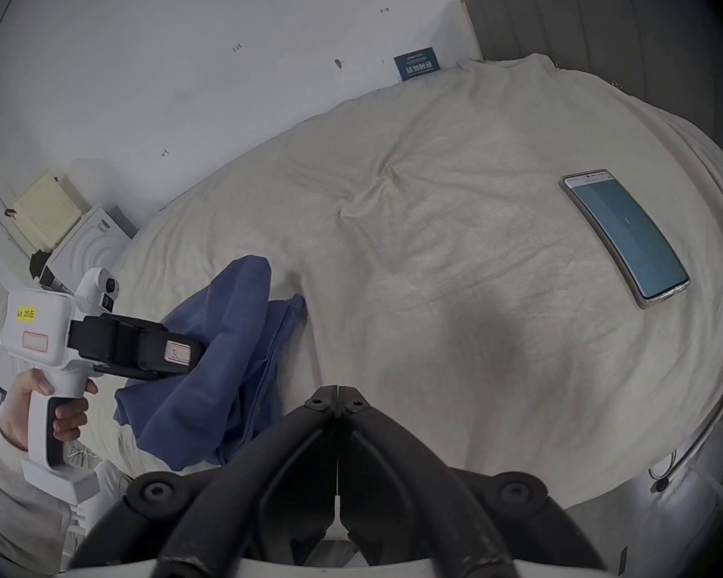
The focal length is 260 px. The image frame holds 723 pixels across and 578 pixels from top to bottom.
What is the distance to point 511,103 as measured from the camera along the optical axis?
1.067 feet

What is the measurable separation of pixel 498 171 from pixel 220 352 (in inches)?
13.19

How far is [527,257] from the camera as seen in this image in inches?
7.46

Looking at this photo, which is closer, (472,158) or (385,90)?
(472,158)

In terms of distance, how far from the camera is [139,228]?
4.213 feet

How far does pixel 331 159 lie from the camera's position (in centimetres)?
44.1

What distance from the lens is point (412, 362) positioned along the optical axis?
0.18 meters

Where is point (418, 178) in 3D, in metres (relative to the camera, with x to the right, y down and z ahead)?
(0.073, -0.136, 0.298)

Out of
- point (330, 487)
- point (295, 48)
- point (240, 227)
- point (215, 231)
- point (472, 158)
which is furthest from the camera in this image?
point (295, 48)

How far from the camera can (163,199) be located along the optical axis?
1157 mm

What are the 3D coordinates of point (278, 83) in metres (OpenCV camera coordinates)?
(-0.329, -0.863, 0.813)

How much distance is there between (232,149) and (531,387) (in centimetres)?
135.0

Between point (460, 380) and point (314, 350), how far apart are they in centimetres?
12.0

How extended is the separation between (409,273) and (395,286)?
0.02 metres

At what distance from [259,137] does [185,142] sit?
1.328 feet

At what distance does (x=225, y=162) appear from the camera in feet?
3.48

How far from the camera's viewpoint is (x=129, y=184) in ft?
3.40

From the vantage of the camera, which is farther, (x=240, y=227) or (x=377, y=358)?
(x=240, y=227)

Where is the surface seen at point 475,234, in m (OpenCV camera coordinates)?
(0.107, -0.049, 0.224)

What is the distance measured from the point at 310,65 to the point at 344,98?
0.21 metres

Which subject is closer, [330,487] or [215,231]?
[330,487]

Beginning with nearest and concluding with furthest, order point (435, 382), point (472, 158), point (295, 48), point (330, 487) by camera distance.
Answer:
point (330, 487), point (435, 382), point (472, 158), point (295, 48)

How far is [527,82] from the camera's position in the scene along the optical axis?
0.34 metres
